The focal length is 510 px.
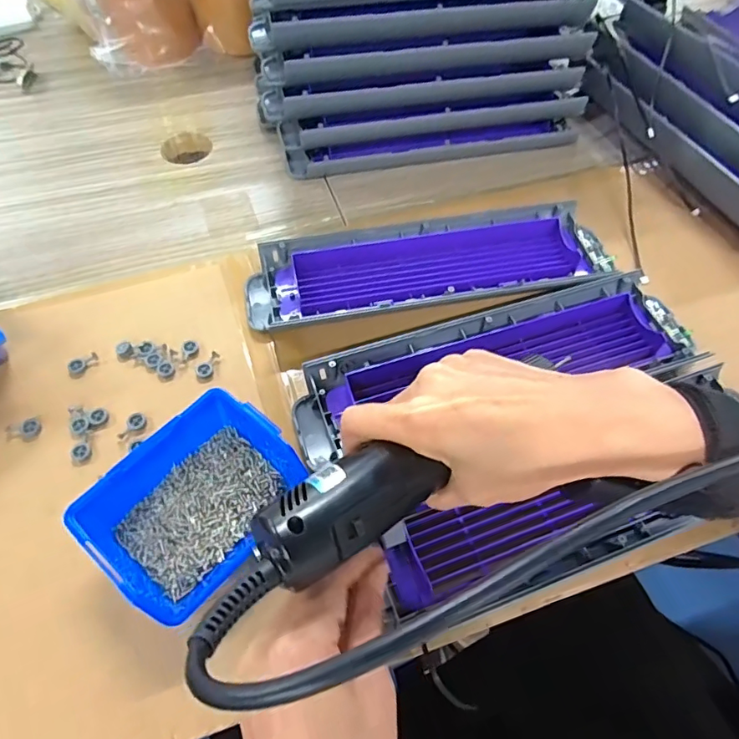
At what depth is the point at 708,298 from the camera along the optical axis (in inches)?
17.45

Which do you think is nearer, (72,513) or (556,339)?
(72,513)

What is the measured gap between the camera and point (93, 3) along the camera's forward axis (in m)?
0.578

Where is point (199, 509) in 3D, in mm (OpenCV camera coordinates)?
(-101, 83, 299)

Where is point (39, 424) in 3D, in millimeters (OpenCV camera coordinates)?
(-223, 37, 341)

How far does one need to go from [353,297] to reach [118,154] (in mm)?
314

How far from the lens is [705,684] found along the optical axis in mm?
456

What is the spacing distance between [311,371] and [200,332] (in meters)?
0.103

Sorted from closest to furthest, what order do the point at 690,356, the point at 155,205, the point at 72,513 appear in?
1. the point at 72,513
2. the point at 690,356
3. the point at 155,205

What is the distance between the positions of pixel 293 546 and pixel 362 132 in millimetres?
400

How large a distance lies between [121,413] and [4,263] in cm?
20.2

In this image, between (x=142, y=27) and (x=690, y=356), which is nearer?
(x=690, y=356)

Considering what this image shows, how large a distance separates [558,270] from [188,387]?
0.981 ft

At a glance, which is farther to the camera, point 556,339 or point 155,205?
point 155,205

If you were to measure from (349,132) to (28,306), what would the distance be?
311 mm

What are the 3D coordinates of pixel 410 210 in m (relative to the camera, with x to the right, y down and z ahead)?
(0.038, -0.150, 0.480)

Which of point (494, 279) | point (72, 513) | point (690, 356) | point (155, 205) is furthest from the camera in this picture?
point (155, 205)

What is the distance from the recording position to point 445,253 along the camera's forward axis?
1.347 feet

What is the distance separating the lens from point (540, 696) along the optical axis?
42.9cm

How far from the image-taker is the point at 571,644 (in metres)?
0.431

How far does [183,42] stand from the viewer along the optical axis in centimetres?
59.7

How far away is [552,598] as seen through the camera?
0.289m

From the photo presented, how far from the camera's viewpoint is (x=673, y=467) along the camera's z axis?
20.3 cm
